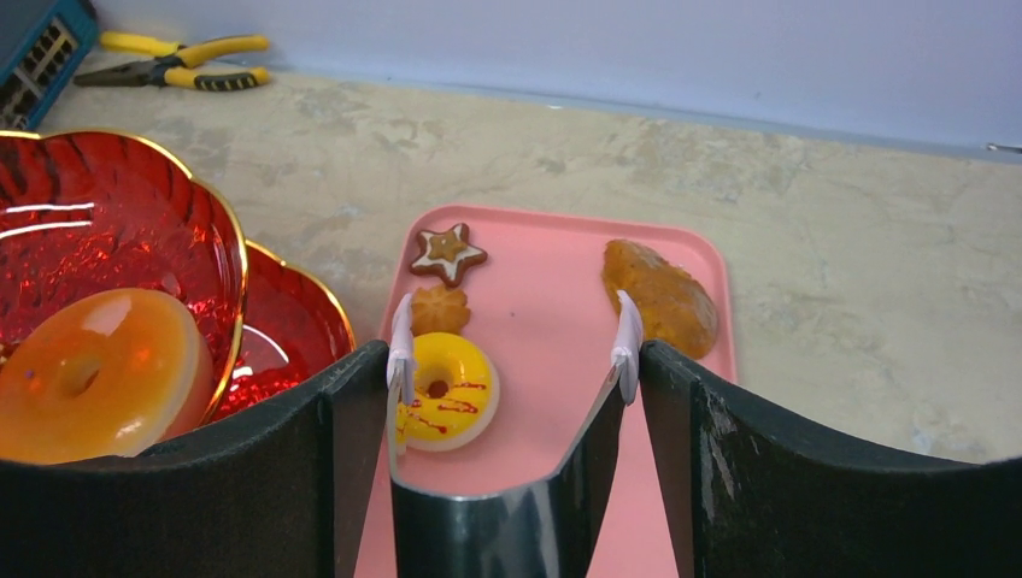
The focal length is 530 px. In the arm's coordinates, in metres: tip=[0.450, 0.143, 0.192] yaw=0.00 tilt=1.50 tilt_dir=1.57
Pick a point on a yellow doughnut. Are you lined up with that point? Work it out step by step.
Yellow doughnut: pixel (445, 418)
Going straight down, the gripper lands at: (518, 497)
Gap right in the image ≈ -0.039 m
Gap up in the image ≈ 0.033 m
Image right, in the arm's axes = (cos(yaw), sin(yaw)) = (cos(0.00), sin(0.00)) = (1.000, 0.000)
Image up, in the arm's axes = (-sin(yaw), cos(yaw)) = (0.000, 1.000)
Move = gap right × image right + gap up × image up = -0.039 × (1.000, 0.000) + 0.033 × (0.000, 1.000) = (-0.039, 0.033) m
New position = tip + move = (0.450, 0.143) + (-0.039, 0.033) = (0.411, 0.176) m
Distance to move = √((-0.039)² + 0.033²) = 0.051 m
Lined up (within 0.02 m)? 0.051 ≥ 0.02, so no
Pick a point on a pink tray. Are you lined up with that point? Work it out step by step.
Pink tray: pixel (541, 325)
Going straight down, the gripper lands at: (518, 497)
Gap right in the image ≈ 0.015 m
Gap up in the image ≈ 0.107 m
Image right, in the arm's axes = (cos(yaw), sin(yaw)) = (cos(0.00), sin(0.00)) = (1.000, 0.000)
Image up, in the arm's axes = (-sin(yaw), cos(yaw)) = (0.000, 1.000)
Move = gap right × image right + gap up × image up = 0.015 × (1.000, 0.000) + 0.107 × (0.000, 1.000) = (0.015, 0.107) m
New position = tip + move = (0.450, 0.143) + (0.015, 0.107) = (0.465, 0.250) m
Distance to move = √(0.015² + 0.107²) = 0.108 m
Lined up (within 0.02 m)? 0.108 ≥ 0.02, so no
